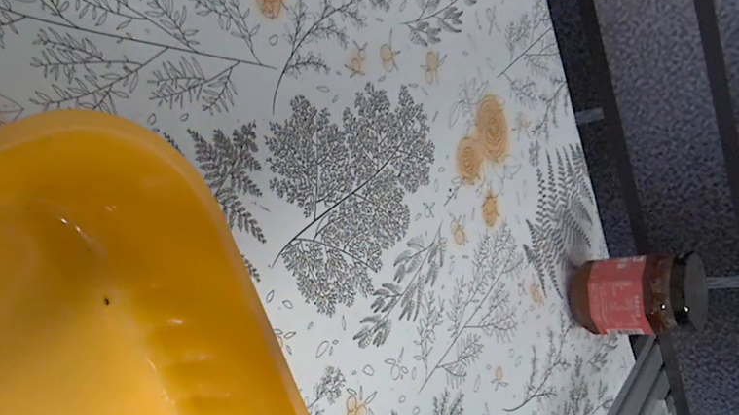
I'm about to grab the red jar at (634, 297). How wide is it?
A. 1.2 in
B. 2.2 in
B. 2.2 in
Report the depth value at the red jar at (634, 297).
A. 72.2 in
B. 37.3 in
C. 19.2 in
C. 19.2 in
